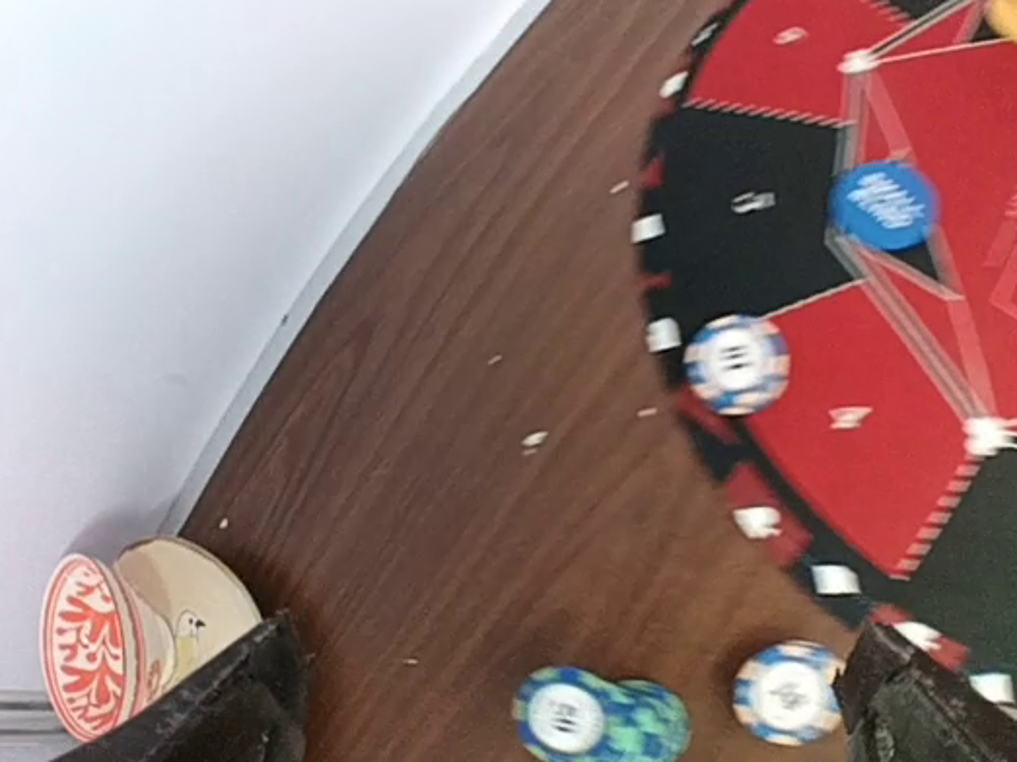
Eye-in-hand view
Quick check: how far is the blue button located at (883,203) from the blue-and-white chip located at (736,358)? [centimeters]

Around 10.6 cm

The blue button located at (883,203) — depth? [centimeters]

Around 28.1 cm

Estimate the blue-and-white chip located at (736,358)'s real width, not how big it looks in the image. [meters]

Around 0.044 m

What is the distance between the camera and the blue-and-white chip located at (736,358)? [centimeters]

Around 27.4 cm

